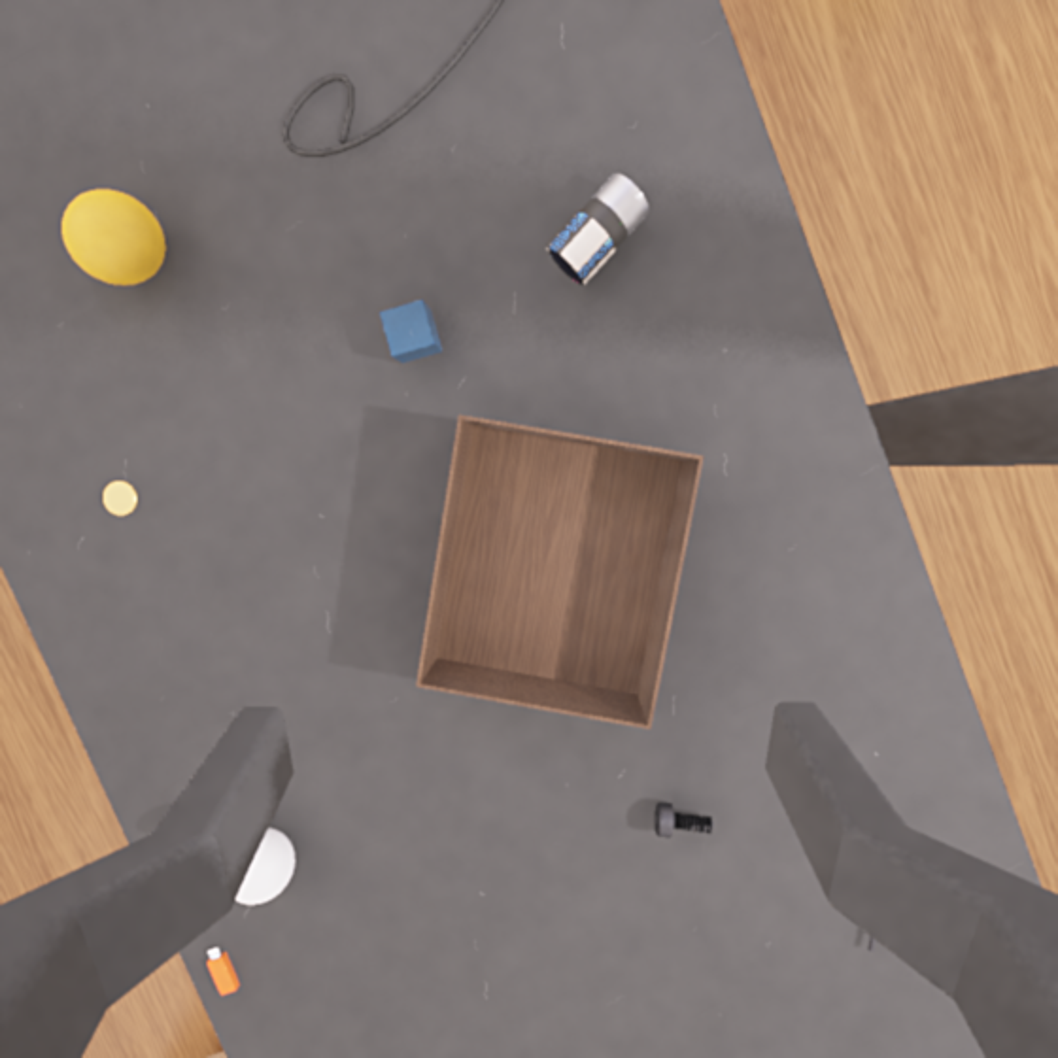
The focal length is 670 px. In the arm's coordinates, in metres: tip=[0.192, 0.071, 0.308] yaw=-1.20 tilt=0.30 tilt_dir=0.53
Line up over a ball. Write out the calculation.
Ball: pixel (114, 237)
Spot straight below the gripper: (552, 542)
Offset right in the picture ≈ -0.268 m
Offset up in the picture ≈ 0.196 m
Picture right, in the arm's axes = (cos(yaw), sin(yaw)) = (cos(-1.20), sin(-1.20)) = (0.362, -0.932)
Picture up, in the arm's axes = (-sin(yaw), cos(yaw)) = (0.932, 0.362)
Move = offset right × picture right + offset up × picture up = -0.268 × (0.362, -0.932) + 0.196 × (0.932, 0.362) = (0.086, 0.321) m
Target = tip + move = (0.192, 0.071) + (0.086, 0.321) = (0.278, 0.392) m
Length of the move = √(0.086² + 0.321²) = 0.332 m
Lined up to begin with (within 0.02 m)? 0.332 ≥ 0.02, so no
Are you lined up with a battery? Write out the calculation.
Battery: pixel (599, 229)
Spot straight below the gripper: (552, 542)
Offset right in the picture ≈ 0.031 m
Offset up in the picture ≈ 0.199 m
Picture right, in the arm's axes = (cos(yaw), sin(yaw)) = (cos(-1.20), sin(-1.20)) = (0.362, -0.932)
Picture up, in the arm's axes = (-sin(yaw), cos(yaw)) = (0.932, 0.362)
Move = offset right × picture right + offset up × picture up = 0.031 × (0.362, -0.932) + 0.199 × (0.932, 0.362) = (0.197, 0.043) m
Target = tip + move = (0.192, 0.071) + (0.197, 0.043) = (0.389, 0.114) m
Length of the move = √(0.197² + 0.043²) = 0.202 m
Lined up (within 0.02 m)? 0.202 ≥ 0.02, so no
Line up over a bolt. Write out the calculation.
Bolt: pixel (679, 820)
Spot straight below the gripper: (552, 542)
Offset right in the picture ≈ 0.086 m
Offset up in the picture ≈ -0.193 m
Picture right, in the arm's axes = (cos(yaw), sin(yaw)) = (cos(-1.20), sin(-1.20)) = (0.362, -0.932)
Picture up, in the arm's axes = (-sin(yaw), cos(yaw)) = (0.932, 0.362)
Move = offset right × picture right + offset up × picture up = 0.086 × (0.362, -0.932) + (-0.193) × (0.932, 0.362) = (-0.149, -0.150) m
Target = tip + move = (0.192, 0.071) + (-0.149, -0.150) = (0.043, -0.079) m
Length of the move = √((-0.149)² + (-0.150)²) = 0.211 m
Lined up to begin with (within 0.02 m)? 0.211 ≥ 0.02, so no
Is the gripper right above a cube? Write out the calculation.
Cube: pixel (410, 331)
Spot straight below the gripper: (552, 542)
Offset right in the picture ≈ -0.090 m
Offset up in the picture ≈ 0.140 m
Picture right, in the arm's axes = (cos(yaw), sin(yaw)) = (cos(-1.20), sin(-1.20)) = (0.362, -0.932)
Picture up, in the arm's axes = (-sin(yaw), cos(yaw)) = (0.932, 0.362)
Move = offset right × picture right + offset up × picture up = -0.090 × (0.362, -0.932) + 0.140 × (0.932, 0.362) = (0.098, 0.135) m
Target = tip + move = (0.192, 0.071) + (0.098, 0.135) = (0.290, 0.206) m
Length of the move = √(0.098² + 0.135²) = 0.167 m
Lined up (within 0.02 m)? 0.167 ≥ 0.02, so no
